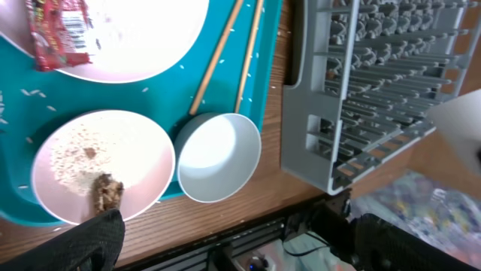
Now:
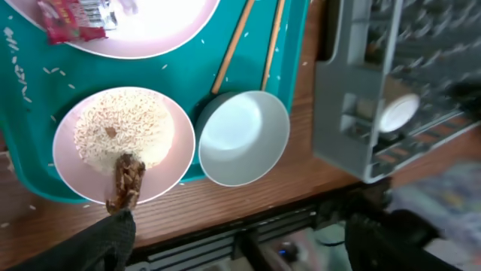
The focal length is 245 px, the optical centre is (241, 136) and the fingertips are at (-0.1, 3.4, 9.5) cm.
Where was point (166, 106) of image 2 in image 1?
[146, 126]
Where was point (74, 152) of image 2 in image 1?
[50, 173]
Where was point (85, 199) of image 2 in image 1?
[59, 221]
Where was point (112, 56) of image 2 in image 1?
[96, 80]
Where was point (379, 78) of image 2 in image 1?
[337, 102]
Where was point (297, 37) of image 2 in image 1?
[267, 64]
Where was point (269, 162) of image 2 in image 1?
[242, 178]
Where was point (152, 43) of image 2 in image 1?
[135, 68]
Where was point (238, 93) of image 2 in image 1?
[215, 115]
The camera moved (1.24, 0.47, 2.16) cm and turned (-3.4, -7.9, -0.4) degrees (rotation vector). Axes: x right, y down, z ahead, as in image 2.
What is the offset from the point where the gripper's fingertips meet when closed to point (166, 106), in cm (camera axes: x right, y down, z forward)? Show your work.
In image 1: (146, 126)
Lens distortion: small
With the camera's turn undone = (146, 126) rotated by (3.4, 7.9, 0.4) degrees = (183, 112)
Parallax in x = 183 - 166 = 17 px
Pixels from centre = 183 - 241 = -58 px
Depth = (focal length · move right - pixels from centre · move ahead) / parallax = (245 · 1.24 - (-58) · 2.16) / 17 = (303.8 - (-125.28)) / 17 = 429.08 / 17 = 25.2 cm
Right of the camera = (x - centre x) · depth / focal length = (166 - 241) · 25.2 / 245 = -7.7 cm
Down from the camera = (y - centre y) · depth / focal length = (106 - 136) · 25.2 / 245 = -3.1 cm
From the fingertips = (right, down, depth) - fingertips = (-7.7, -3.1, 25.2) - (-0.1, 3.4, 9.5) = (-7.6, -6.5, 15.7) cm
Between the fingers? no
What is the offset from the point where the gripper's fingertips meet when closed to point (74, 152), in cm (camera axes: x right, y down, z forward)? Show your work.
In image 1: (50, 173)
Lens distortion: small
With the camera's turn undone = (50, 173) rotated by (3.4, 7.9, 0.4) degrees = (100, 155)
Parallax in x = 100 - 74 = 26 px
Pixels from centre = 100 - 241 = -141 px
Depth = (focal length · move right - pixels from centre · move ahead) / parallax = (245 · 1.24 - (-141) · 2.16) / 26 = (303.8 - (-304.56)) / 26 = 608.36 / 26 = 23.4 cm
Right of the camera ≈ -16.2 cm
Down from the camera ≈ 1.5 cm
From the fingertips = (right, down, depth) - fingertips = (-16.2, 1.5, 23.4) - (-0.1, 3.4, 9.5) = (-16.1, -1.9, 13.9) cm
Between the fingers? no
